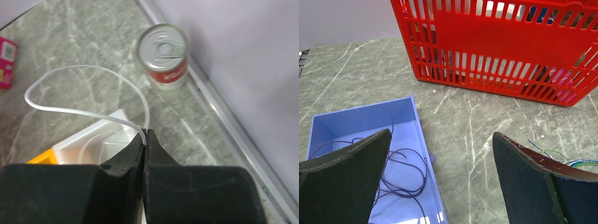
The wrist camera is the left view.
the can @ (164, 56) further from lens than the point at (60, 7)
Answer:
No.
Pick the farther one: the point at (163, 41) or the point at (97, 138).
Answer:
point at (97, 138)
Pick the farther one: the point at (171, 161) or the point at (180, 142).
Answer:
point at (180, 142)
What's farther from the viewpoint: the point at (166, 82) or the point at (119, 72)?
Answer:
point at (119, 72)
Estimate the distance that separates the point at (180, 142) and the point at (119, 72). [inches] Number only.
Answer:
7
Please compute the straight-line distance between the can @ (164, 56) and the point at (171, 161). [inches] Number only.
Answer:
7
